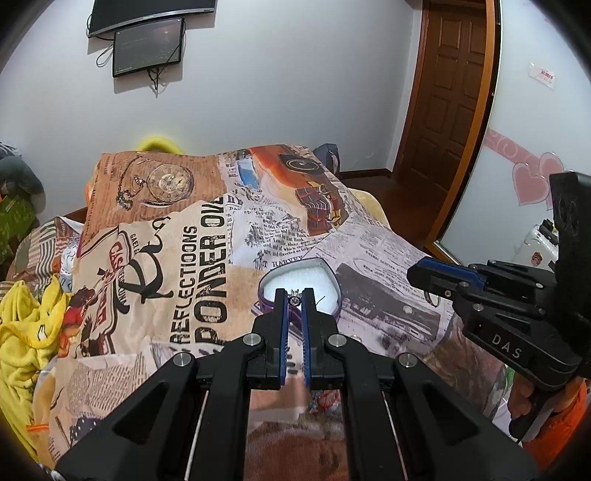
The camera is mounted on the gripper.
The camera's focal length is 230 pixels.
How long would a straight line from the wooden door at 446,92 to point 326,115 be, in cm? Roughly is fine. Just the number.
106

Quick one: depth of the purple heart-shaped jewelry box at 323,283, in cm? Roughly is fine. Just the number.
27

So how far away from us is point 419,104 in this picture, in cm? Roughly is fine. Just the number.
153

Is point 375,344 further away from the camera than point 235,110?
No.

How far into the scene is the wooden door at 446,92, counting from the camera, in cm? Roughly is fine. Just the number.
124

